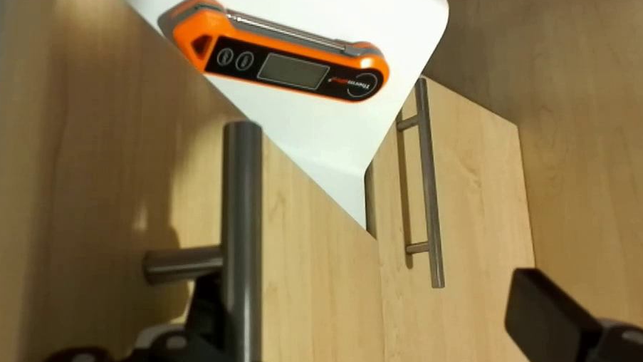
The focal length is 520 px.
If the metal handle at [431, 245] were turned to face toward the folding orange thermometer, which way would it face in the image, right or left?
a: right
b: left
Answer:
b
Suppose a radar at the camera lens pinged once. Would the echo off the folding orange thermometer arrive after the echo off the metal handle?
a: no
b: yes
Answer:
a
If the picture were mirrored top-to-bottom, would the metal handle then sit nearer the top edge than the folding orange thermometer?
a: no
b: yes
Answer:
b
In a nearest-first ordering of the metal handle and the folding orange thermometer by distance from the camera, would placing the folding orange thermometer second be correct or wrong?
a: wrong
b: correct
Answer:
a
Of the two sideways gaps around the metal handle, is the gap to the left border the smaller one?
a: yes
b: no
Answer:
b
